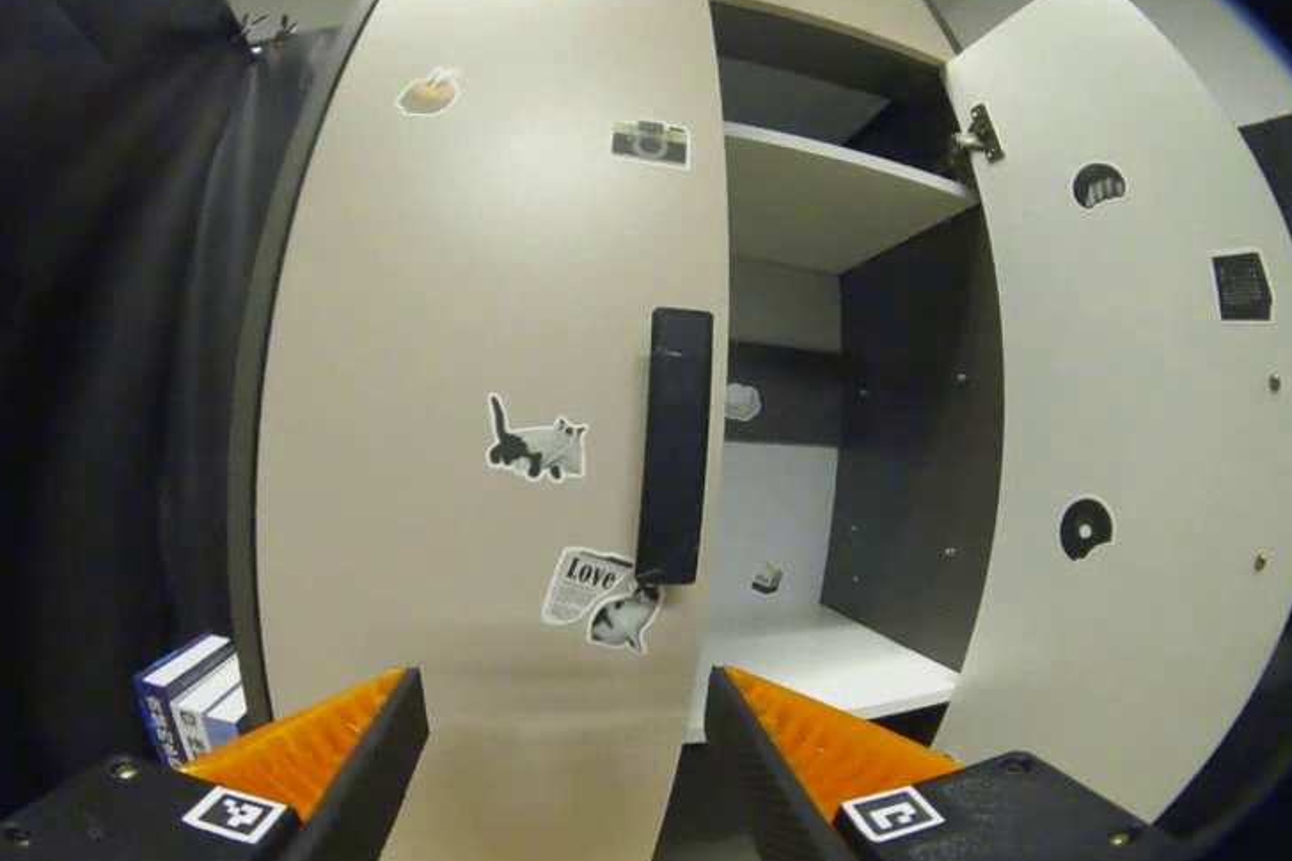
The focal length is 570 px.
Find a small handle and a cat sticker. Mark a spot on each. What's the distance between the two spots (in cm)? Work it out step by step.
Small handle: at (675, 478), depth ≈ 24.5 cm
Cat sticker: at (540, 451), depth ≈ 27.2 cm
Offset across the image ≈ 6.2 cm
Depth offset = 27.2 - 24.5 = 2.7 cm
Distance = √(offset across the image² + depth offset²) = √(6.2² + 2.7²) = 6.8 cm
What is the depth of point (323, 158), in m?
0.27
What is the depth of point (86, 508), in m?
0.49
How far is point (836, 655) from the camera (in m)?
0.41
